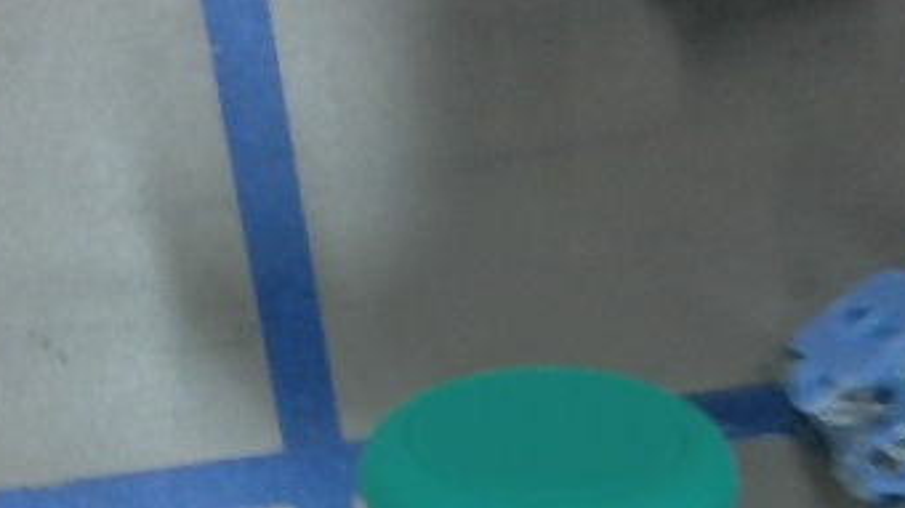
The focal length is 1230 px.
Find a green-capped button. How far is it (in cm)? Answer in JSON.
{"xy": [533, 472], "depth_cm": 14.7}
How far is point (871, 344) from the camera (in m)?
0.186
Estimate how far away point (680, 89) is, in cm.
19.8
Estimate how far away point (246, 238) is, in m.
0.200
